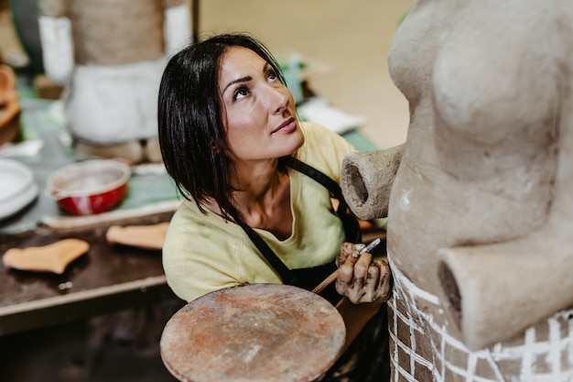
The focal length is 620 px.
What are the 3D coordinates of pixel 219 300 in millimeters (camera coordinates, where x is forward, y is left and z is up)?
(1026, 111, -180)

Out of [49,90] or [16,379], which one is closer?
[16,379]

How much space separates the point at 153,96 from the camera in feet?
8.41

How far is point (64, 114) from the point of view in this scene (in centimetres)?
269

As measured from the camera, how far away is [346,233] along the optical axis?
150 cm

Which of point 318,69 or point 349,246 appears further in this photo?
point 318,69

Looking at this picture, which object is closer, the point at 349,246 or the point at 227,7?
the point at 349,246

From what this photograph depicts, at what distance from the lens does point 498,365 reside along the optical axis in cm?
90

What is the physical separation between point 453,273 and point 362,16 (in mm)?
5970

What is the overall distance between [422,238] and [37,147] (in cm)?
232

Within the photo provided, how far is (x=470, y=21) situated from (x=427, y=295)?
1.33 ft

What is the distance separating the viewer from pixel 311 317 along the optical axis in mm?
961

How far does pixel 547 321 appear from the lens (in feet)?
2.88

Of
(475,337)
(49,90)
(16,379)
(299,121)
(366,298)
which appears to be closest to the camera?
(475,337)

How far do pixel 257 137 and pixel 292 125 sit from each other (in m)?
0.08

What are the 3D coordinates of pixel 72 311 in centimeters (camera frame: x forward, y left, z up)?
(184, 63, -36)

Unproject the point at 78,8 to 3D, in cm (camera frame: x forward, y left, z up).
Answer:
(239, 80, 70)

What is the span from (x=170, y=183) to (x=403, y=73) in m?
1.66

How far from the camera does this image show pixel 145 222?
2230mm

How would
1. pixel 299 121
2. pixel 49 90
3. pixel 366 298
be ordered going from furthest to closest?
pixel 49 90 → pixel 299 121 → pixel 366 298

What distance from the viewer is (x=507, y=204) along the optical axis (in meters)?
0.86

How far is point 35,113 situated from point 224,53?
2248 millimetres

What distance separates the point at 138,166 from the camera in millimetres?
2645
